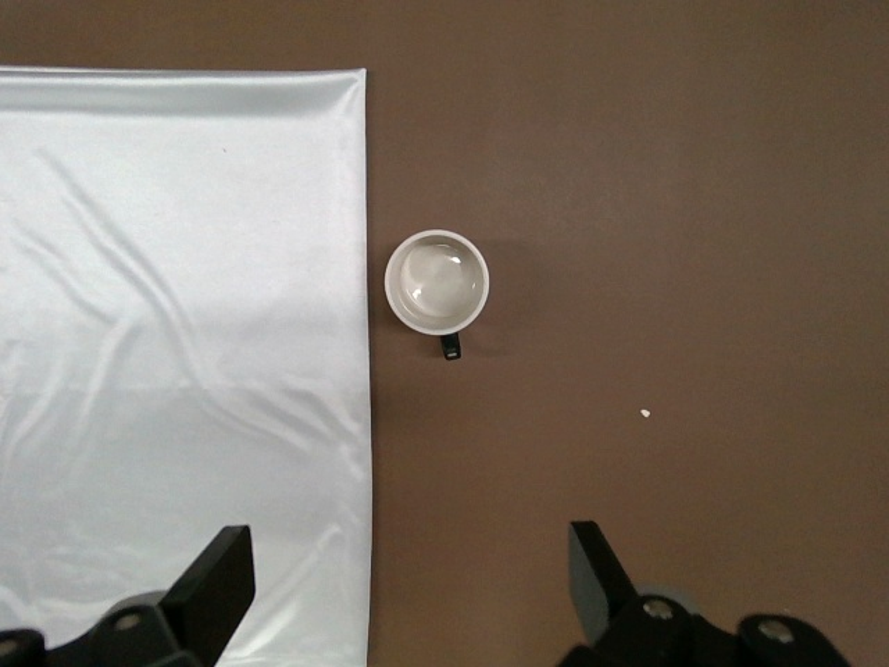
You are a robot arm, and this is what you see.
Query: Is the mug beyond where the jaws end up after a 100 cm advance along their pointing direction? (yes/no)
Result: no
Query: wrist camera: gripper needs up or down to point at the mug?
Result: up
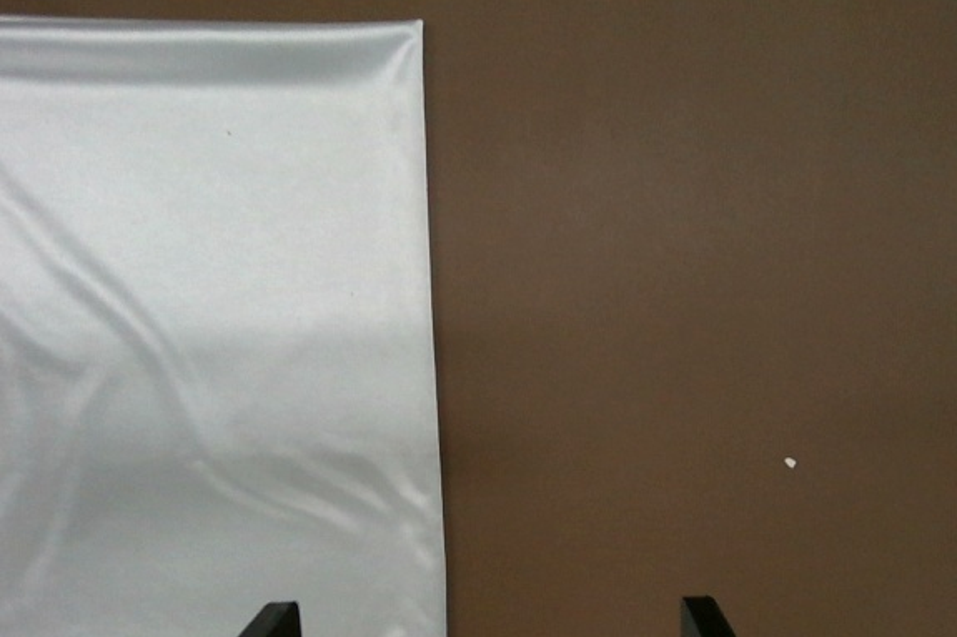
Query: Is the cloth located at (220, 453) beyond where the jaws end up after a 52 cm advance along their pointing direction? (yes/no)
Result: no
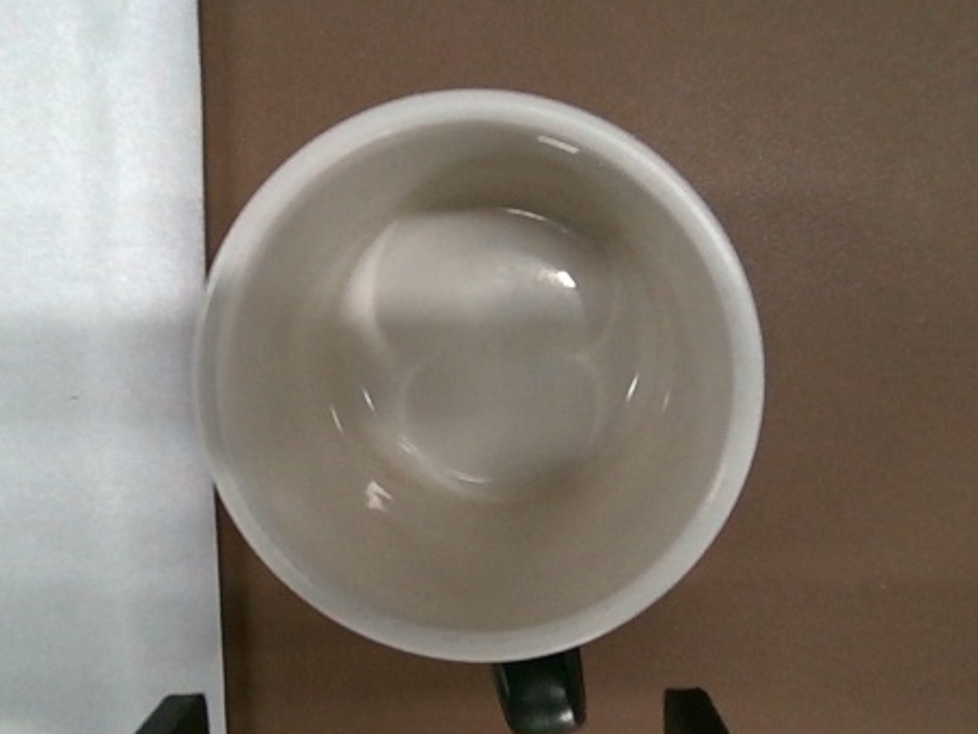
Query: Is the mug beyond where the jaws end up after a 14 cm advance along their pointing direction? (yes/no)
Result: no
